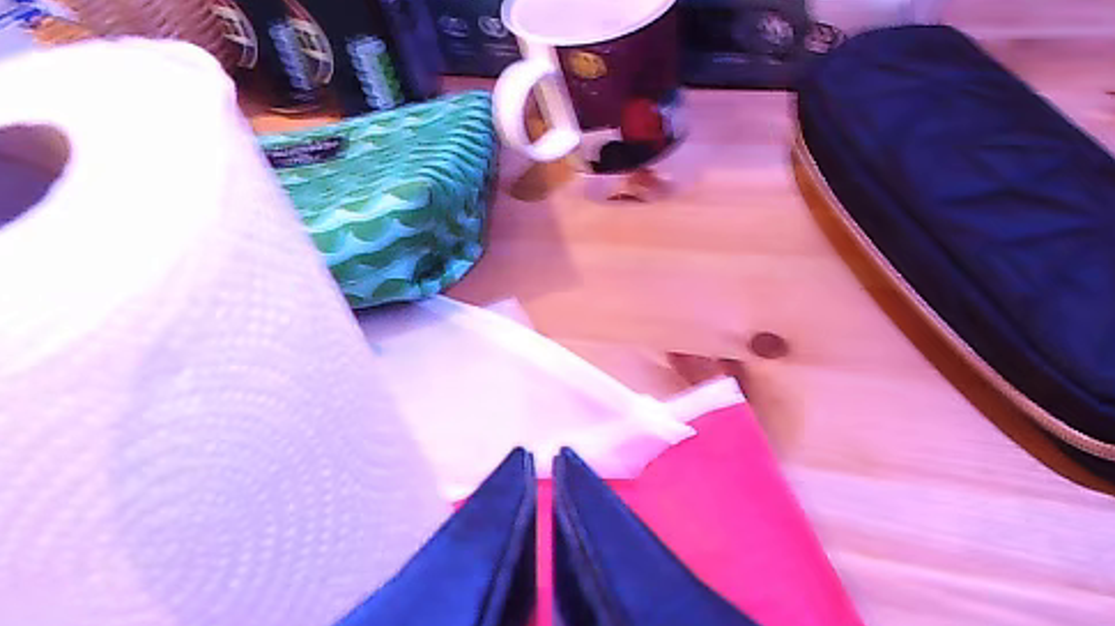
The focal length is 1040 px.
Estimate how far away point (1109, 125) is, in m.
0.456
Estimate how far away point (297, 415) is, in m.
0.205
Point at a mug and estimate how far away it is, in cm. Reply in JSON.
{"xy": [591, 51], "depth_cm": 46.2}
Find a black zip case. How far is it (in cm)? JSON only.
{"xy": [1017, 242], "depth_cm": 35.7}
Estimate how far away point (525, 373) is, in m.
0.417
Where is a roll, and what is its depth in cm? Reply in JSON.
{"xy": [74, 373], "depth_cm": 16.6}
